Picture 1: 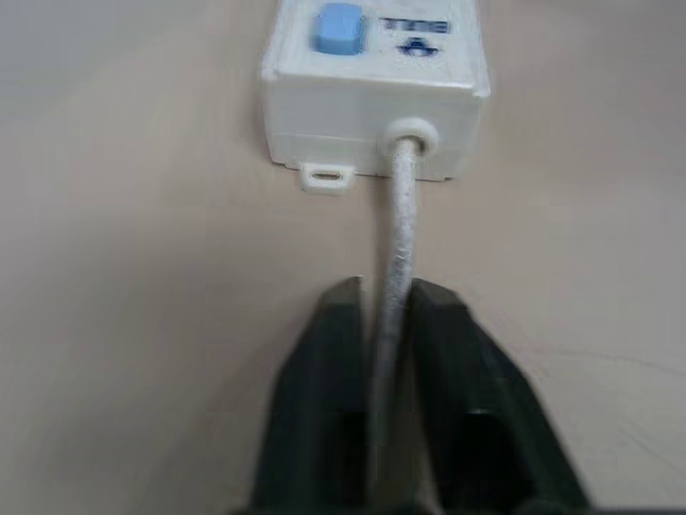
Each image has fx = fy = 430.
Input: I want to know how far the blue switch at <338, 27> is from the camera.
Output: The distance between the camera and the blue switch at <338, 27> comes out to 10.8 cm.
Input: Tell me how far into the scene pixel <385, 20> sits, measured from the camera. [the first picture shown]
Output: Pixel <385, 20> sits 11.8 cm from the camera.
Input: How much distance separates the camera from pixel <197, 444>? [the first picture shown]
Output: From the lens, pixel <197, 444> is about 9.0 cm away.
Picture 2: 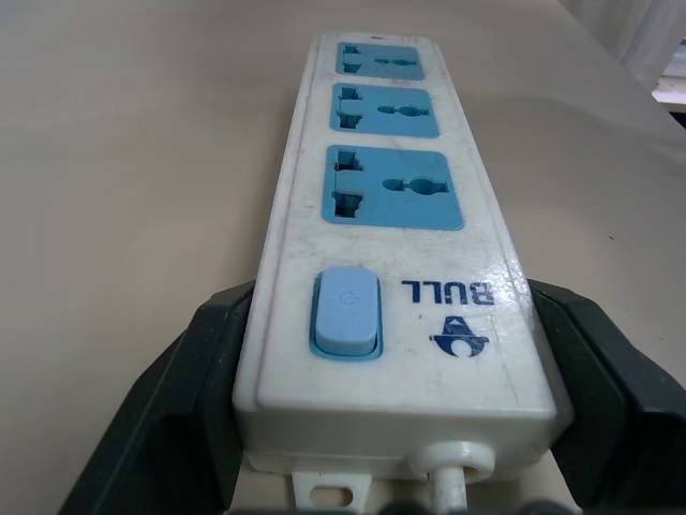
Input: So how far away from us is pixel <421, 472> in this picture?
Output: The estimated depth of pixel <421, 472> from the camera is 7.6 cm.
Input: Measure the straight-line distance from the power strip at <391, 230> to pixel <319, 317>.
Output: The estimated distance from pixel <319, 317> to the power strip at <391, 230> is 3.2 cm.
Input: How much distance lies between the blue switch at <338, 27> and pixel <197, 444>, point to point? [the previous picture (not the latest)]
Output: Straight-line distance, the blue switch at <338, 27> to pixel <197, 444>: 10.6 cm.
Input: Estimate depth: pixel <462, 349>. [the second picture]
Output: The camera is separated from pixel <462, 349> by 7.5 cm.
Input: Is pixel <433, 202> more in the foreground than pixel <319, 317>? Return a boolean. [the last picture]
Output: false
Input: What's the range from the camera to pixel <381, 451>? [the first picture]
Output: Pixel <381, 451> is at a depth of 8.1 cm.
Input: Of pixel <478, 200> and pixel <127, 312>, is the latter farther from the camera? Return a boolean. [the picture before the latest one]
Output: false
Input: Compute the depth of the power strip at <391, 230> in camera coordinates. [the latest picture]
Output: The estimated depth of the power strip at <391, 230> from the camera is 9.7 cm.
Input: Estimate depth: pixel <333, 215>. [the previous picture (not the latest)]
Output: Pixel <333, 215> appears at a camera distance of 12.3 cm.
